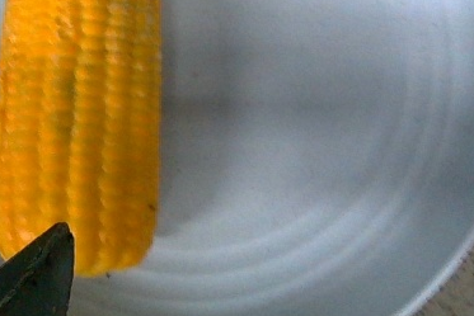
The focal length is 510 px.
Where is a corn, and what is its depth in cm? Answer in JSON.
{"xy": [76, 118], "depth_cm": 13.9}
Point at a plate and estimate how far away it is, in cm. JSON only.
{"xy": [345, 57], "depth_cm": 18.8}
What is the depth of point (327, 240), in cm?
17.5
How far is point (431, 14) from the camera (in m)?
0.185
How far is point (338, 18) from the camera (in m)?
0.191
